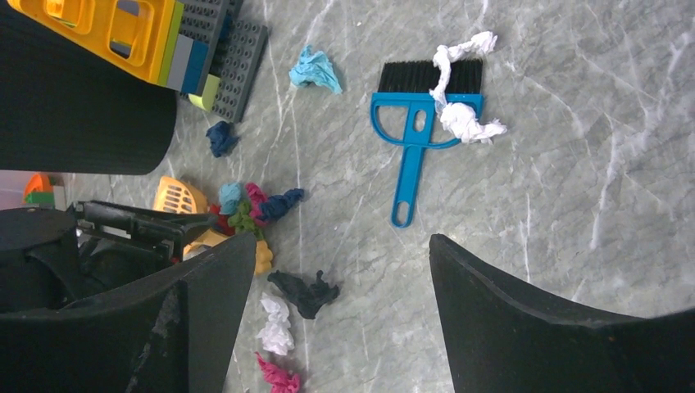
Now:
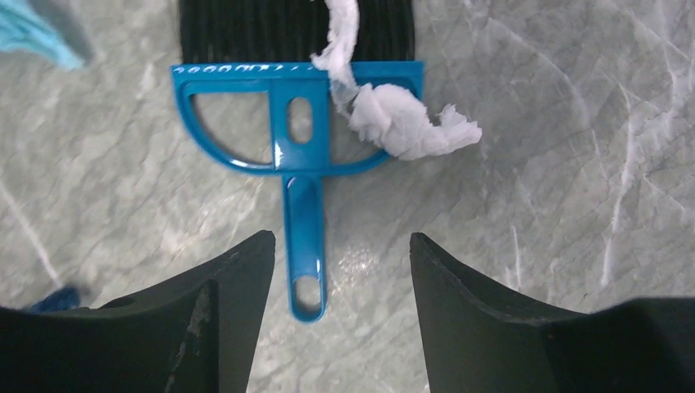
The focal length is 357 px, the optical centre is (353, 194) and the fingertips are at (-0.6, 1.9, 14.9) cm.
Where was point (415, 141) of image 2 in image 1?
[465, 128]
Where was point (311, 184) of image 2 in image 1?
[417, 151]
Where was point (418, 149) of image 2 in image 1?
[466, 132]
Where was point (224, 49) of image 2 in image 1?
[395, 87]
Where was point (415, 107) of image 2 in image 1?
[469, 112]
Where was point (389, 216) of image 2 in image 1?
[454, 176]
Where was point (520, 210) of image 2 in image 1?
[533, 184]
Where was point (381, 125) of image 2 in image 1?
[450, 120]
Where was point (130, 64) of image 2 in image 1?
[358, 93]
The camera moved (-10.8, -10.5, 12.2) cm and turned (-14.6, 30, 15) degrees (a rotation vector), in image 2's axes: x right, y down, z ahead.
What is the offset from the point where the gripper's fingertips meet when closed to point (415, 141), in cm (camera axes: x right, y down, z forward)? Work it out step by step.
Match in image 1: (465, 128)
Lens distortion: small
With the camera's turn undone = (465, 128) rotated by (14.6, -30, -15) degrees = (240, 23)
Parallax in x = 240 - 415 = -175 px
Pixels from centre = 240 - 353 = -113 px
Depth = (focal length × move right - pixels from centre × move ahead) / parallax = (357 × (-10.8) - (-113) × 12.2) / (-175) = (-3855.6 - (-1378.6)) / (-175) = -2477 / (-175) = 14.2 cm
Right of the camera = (x - centre x) × depth / focal length = (415 - 353) × 14.2 / 357 = 2.5 cm
Down from the camera = (y - centre y) × depth / focal length = (141 - 194) × 14.2 / 357 = -2.1 cm
From the fingertips = (right, down, depth) - fingertips = (2.5, -2.1, 14.2) - (-0.6, 1.9, 14.9) = (3.1, -4.0, -0.7) cm
Between the fingers? no
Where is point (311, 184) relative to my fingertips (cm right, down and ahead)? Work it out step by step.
Match in image 1: (417, 151)
Lens distortion: small
With the camera's turn undone = (417, 151) rotated by (14.6, -30, -15) degrees = (194, 56)
Parallax in y = 56 - 184 = -128 px
Pixels from centre = 56 - 194 = -138 px
Depth = (focal length × move down - pixels from centre × move ahead) / parallax = (357 × (-10.5) - (-138) × 12.2) / (-128) = (-3748.5 - (-1683.6)) / (-128) = -2064.9 / (-128) = 16.1 cm
Right of the camera = (x - centre x) × depth / focal length = (311 - 353) × 16.1 / 357 = -1.9 cm
Down from the camera = (y - centre y) × depth / focal length = (184 - 194) × 16.1 / 357 = -0.5 cm
From the fingertips = (right, down, depth) - fingertips = (-1.9, -0.5, 16.1) - (-0.6, 1.9, 14.9) = (-1.3, -2.4, 1.2) cm
Between the fingers? no
